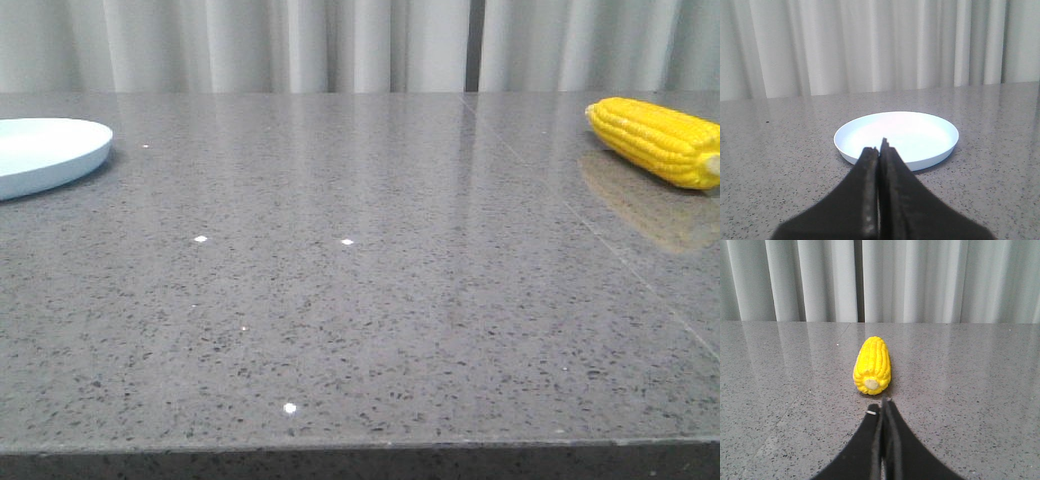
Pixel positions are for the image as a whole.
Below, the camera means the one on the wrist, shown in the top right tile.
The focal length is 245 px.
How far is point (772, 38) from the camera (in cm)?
66.3
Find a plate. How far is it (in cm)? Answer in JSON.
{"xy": [895, 135], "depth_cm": 41.1}
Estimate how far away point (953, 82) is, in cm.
72.8
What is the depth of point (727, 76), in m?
0.692
